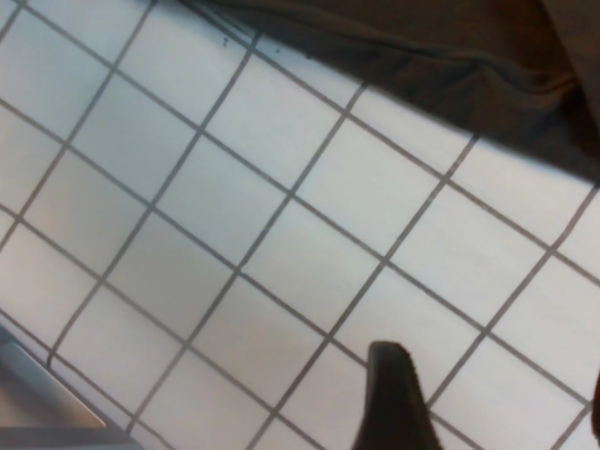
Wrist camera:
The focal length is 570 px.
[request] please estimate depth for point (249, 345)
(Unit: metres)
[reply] I'd say 0.243 metres.
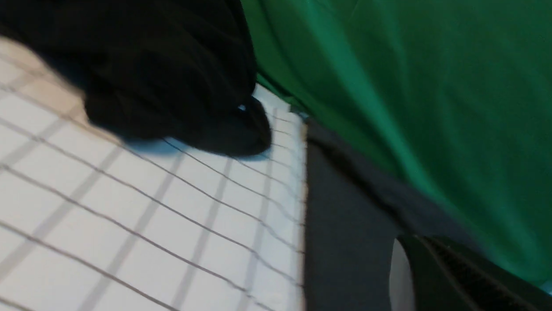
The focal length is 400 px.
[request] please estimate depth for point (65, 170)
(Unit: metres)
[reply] I'd say 0.264 metres.
